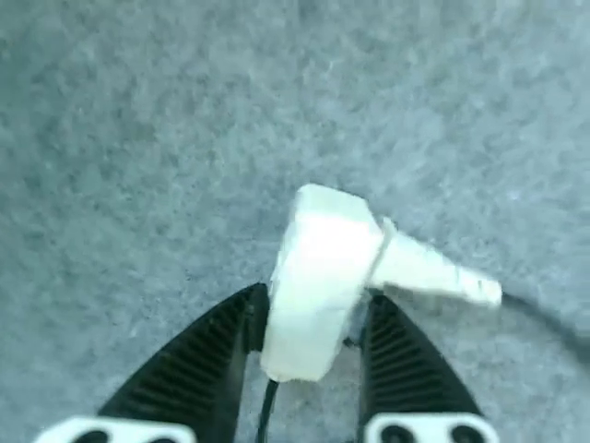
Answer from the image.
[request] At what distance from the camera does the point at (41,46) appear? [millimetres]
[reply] About 125 mm.
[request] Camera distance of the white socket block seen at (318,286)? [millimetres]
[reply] It's 110 mm away.
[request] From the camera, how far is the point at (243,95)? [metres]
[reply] It's 0.122 m away.
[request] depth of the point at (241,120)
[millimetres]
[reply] It's 124 mm away.
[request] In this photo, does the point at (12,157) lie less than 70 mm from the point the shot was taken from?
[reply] no
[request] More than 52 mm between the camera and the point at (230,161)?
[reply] yes
